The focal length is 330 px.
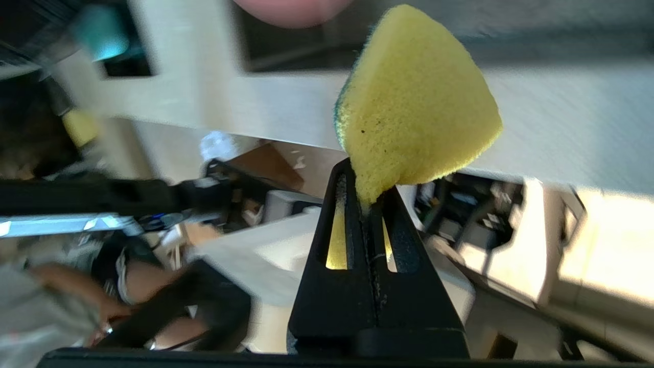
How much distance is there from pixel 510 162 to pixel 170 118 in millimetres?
685

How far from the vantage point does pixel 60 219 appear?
0.42 metres

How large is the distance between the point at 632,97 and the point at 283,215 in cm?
47.4

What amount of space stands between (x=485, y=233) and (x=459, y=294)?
833 millimetres

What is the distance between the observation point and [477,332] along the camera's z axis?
15.89 inches

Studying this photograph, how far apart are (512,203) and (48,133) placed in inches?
65.41

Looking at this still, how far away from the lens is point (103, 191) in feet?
1.56

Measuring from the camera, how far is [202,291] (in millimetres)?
318

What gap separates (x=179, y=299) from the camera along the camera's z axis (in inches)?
12.70

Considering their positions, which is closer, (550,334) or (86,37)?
(550,334)

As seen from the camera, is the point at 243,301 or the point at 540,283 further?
the point at 540,283

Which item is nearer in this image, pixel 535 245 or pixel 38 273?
pixel 535 245

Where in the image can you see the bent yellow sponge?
[416,102]

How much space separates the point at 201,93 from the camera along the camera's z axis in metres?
0.61

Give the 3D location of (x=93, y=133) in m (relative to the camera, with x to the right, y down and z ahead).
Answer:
(-0.842, -0.181, 1.176)

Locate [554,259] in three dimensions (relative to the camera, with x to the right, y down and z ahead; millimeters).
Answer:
(659, 220, 943)

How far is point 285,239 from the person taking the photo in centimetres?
42.0

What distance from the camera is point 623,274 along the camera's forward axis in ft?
3.43
